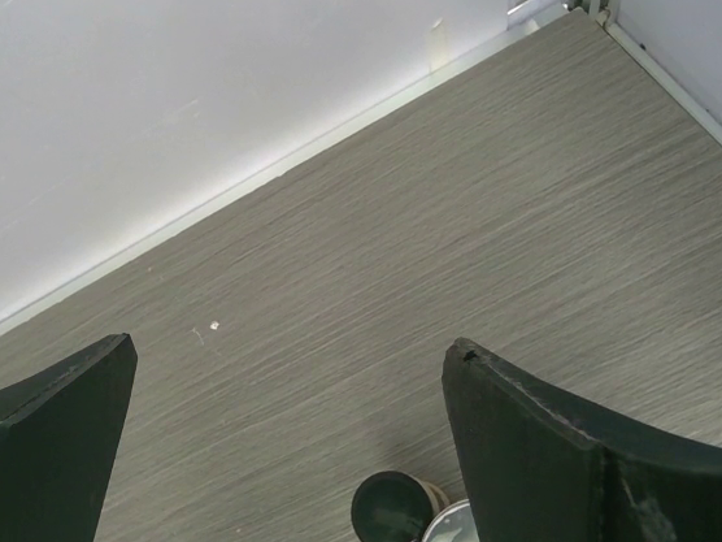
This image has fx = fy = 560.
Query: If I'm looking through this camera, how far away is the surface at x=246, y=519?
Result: Roughly 399 millimetres
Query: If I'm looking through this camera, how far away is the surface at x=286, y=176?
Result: Roughly 507 millimetres
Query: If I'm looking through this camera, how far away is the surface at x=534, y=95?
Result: Roughly 472 millimetres
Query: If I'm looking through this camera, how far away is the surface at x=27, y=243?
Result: Roughly 485 millimetres
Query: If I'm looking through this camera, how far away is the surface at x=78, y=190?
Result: Roughly 460 millimetres
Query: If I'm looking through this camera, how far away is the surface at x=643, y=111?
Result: Roughly 443 millimetres
